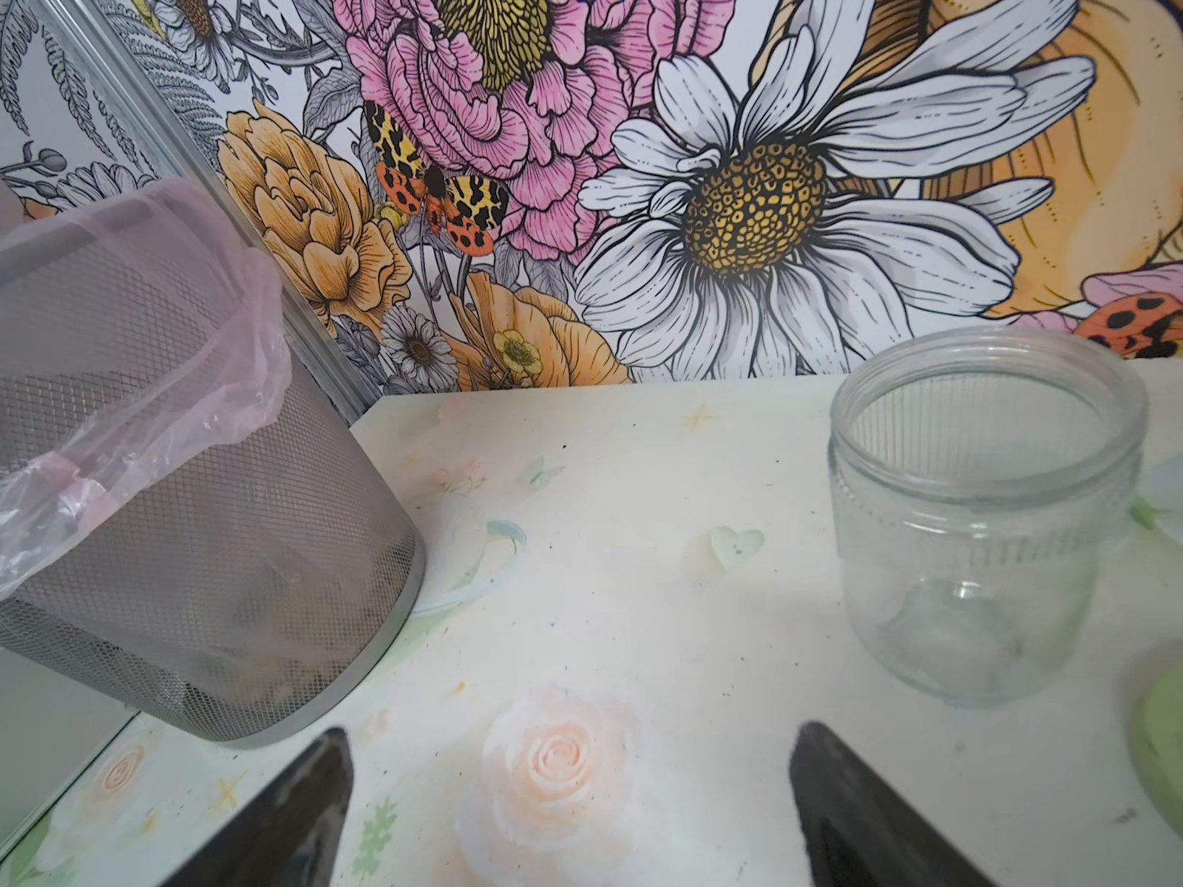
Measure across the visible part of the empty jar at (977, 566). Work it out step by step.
Real span ≈ 14.6 cm
Edges: (968, 706), (995, 328)
Span in the image = √((995 − 968)² + (706 − 328)²) = 379 px
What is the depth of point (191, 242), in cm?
26.0
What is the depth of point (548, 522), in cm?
40.3
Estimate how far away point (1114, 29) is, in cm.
23.4
